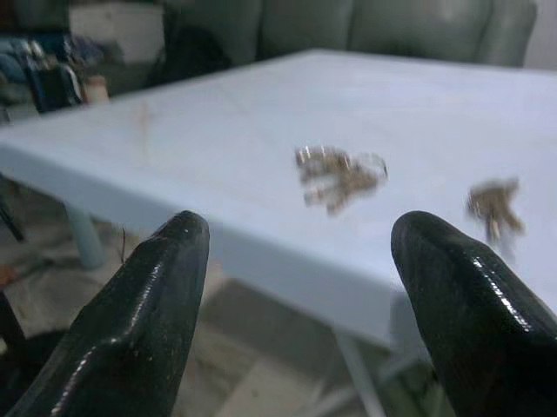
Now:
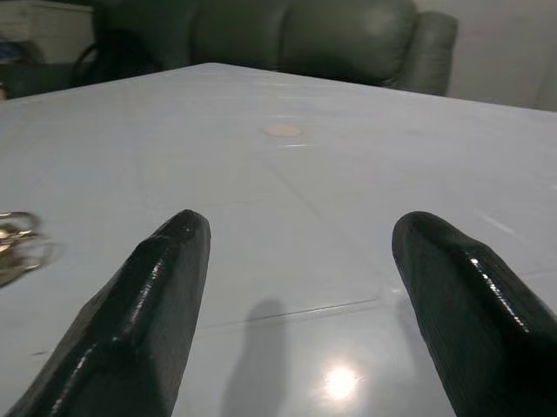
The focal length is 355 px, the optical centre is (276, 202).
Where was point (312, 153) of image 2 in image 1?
[486, 117]
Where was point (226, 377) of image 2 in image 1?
out of view
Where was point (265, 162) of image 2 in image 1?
[453, 124]
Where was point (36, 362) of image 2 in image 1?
hidden
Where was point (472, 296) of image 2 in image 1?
on the gripper
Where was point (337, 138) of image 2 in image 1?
[494, 107]
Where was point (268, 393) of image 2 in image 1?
out of view
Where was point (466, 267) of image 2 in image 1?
on the gripper
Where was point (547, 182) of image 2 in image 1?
out of view
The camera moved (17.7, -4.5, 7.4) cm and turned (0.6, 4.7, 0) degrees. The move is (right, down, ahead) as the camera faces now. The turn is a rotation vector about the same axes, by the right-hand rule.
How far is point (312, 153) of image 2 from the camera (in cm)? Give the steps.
In image 1: (486, 117)
Lens distortion: small
Corrected for the turn = (486, 117) rotated by (-0.6, -4.7, 0) degrees = (448, 124)
Parallax in x = 448 - 312 = 136 px
Pixels from centre = 448 - 276 = 172 px
Depth = (focal length * move right - pixels from centre * move ahead) / parallax = (355 * 17.7 - 172 * 7.4) / 136 = (6283.5 - 1272.8) / 136 = 5010.7 / 136 = 36.8 cm
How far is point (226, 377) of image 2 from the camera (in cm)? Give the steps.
In image 1: out of view, so can't triangulate
Depth ≈ 13.7 cm
